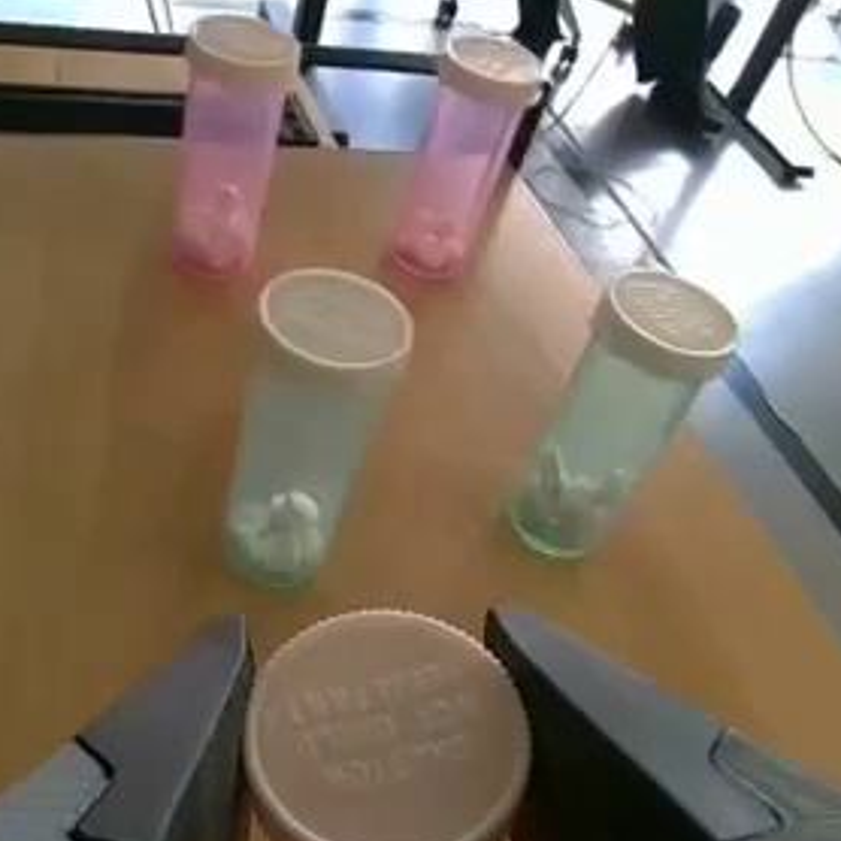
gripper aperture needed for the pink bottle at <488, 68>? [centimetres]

2.2 centimeters.

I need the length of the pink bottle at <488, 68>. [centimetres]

6.6 centimeters.

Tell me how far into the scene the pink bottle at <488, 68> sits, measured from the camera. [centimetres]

24.3 centimeters.

